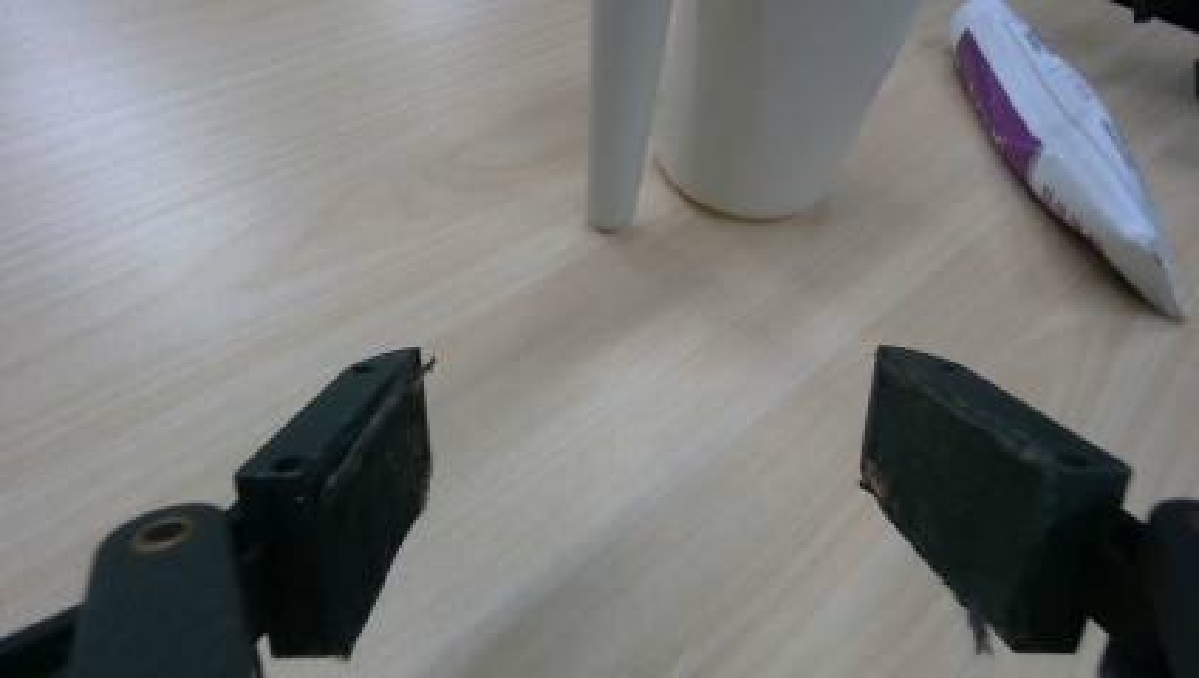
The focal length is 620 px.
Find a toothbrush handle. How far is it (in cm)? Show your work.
Location: (623, 117)
Edge pixels: (588, 114), (650, 116)
Size in pixels = sqrt((650 - 588)**2 + (116 - 114)**2) = 62 px
Real size ~ 1.9 cm
Depth = focal length * real size / size in pixels = 620 * 1.9 / 62 = 19.0 cm
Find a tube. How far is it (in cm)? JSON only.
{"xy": [1064, 145], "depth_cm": 24.0}
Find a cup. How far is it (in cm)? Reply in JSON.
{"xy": [784, 97], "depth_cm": 18.8}
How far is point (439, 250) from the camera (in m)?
0.21
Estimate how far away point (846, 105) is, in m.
0.19
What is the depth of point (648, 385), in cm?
18.1
